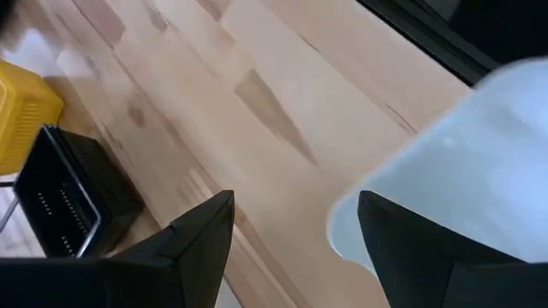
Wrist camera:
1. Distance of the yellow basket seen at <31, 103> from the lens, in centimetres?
37.2
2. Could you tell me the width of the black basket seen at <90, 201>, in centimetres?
15.6
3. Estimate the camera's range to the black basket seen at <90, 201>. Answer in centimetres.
29.0
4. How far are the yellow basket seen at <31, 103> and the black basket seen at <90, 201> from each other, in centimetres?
19.8
